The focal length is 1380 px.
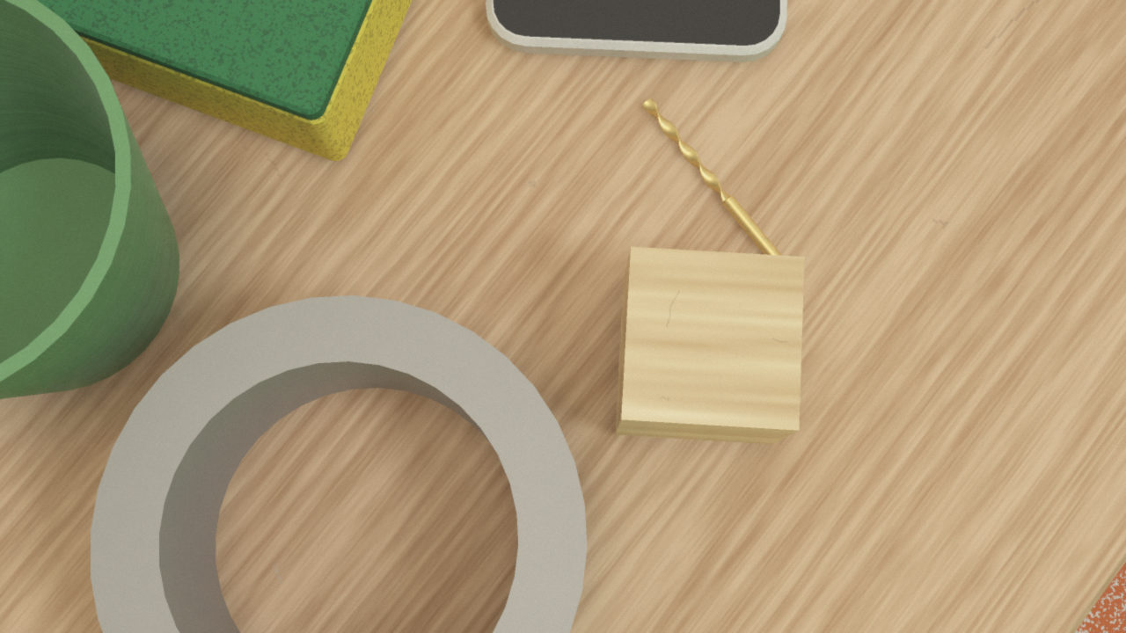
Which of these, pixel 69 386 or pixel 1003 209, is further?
pixel 1003 209

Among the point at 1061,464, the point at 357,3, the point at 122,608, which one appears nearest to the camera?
the point at 122,608

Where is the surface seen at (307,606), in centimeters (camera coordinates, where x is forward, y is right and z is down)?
(33.6, -6.2, 7.1)

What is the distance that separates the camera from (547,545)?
0.291 metres

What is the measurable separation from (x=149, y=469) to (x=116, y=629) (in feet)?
0.110

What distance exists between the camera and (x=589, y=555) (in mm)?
338

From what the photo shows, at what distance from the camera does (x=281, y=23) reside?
0.318 m

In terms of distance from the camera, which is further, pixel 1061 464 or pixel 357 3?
pixel 1061 464

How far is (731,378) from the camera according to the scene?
0.306m

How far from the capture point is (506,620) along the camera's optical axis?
28.8 centimetres

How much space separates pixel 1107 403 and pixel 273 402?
205 millimetres

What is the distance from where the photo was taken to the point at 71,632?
335 millimetres

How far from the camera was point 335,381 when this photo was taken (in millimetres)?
326

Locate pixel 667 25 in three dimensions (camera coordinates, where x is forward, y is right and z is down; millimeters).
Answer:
(352, 27, -74)

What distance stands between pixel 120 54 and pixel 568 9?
111 millimetres

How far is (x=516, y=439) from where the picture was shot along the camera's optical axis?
29.5 cm

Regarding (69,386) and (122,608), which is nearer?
(122,608)

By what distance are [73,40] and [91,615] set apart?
143 mm

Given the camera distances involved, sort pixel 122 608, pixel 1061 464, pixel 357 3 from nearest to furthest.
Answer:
pixel 122 608 → pixel 357 3 → pixel 1061 464

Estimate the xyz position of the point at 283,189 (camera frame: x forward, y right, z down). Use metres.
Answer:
(0.353, -0.072, -0.033)

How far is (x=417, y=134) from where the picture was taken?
0.356m

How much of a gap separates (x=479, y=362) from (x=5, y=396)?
0.101m

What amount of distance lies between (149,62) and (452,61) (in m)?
0.077
